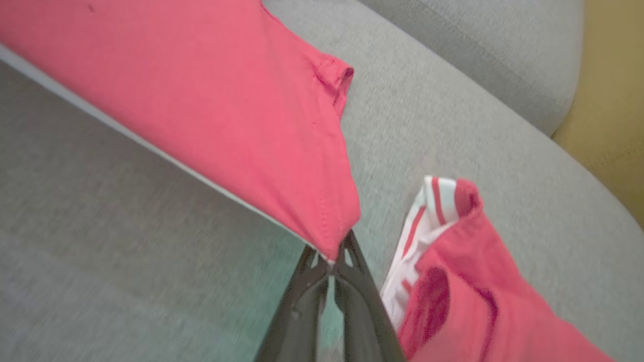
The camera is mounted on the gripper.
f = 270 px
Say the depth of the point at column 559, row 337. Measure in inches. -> 4.3 in
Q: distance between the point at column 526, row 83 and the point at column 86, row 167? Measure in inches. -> 18.0 in
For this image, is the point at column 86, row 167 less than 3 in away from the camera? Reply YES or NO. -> NO
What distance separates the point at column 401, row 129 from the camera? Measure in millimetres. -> 191 mm
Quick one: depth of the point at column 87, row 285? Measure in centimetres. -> 10.7 cm
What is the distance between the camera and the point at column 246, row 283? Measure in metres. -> 0.123 m
